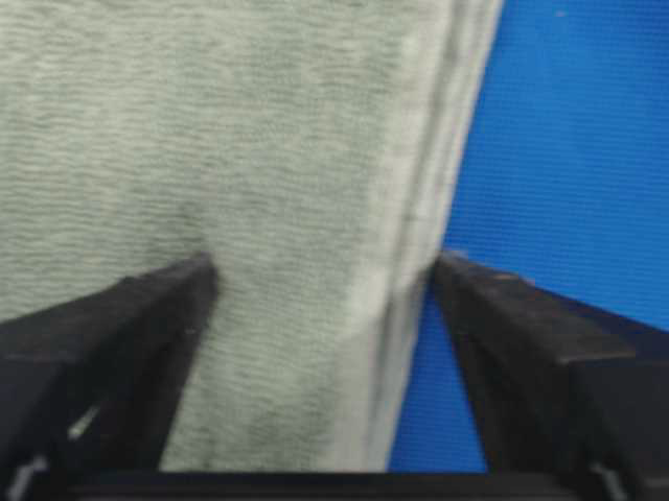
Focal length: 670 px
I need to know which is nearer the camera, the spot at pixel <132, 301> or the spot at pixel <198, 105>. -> the spot at pixel <132, 301>
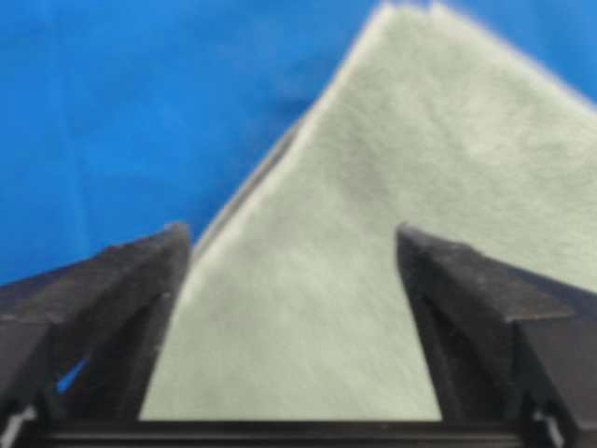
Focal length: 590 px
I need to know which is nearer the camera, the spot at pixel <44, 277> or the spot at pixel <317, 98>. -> the spot at pixel <44, 277>
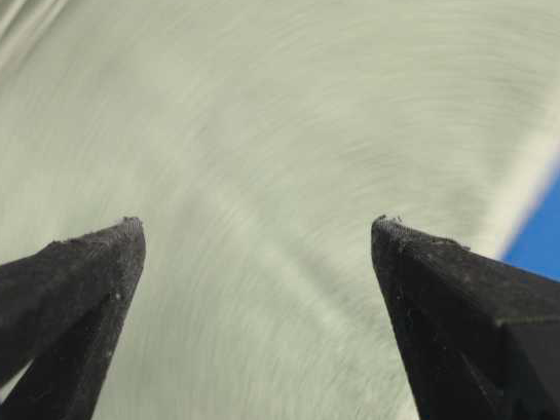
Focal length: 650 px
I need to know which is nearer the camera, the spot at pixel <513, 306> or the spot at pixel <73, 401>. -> the spot at pixel <513, 306>
